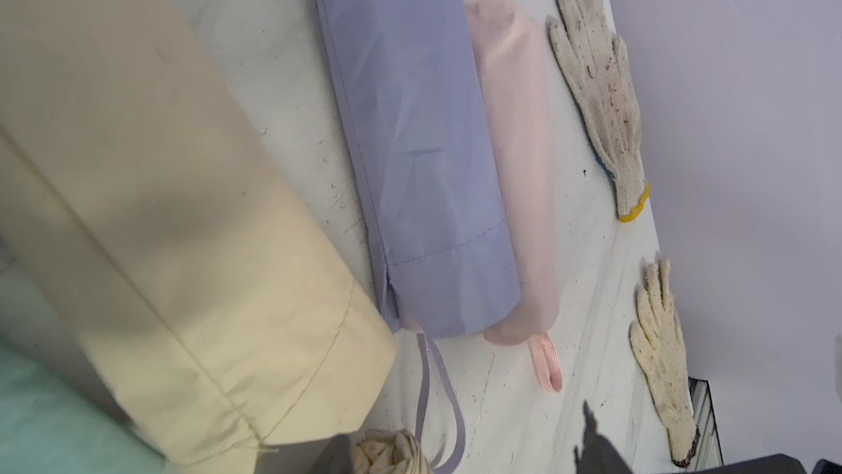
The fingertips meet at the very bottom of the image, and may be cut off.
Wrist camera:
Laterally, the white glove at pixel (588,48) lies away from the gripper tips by 10 centimetres to the right.
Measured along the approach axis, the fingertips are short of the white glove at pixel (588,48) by 36 centimetres.
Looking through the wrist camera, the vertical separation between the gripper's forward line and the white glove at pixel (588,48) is 2 centimetres up.
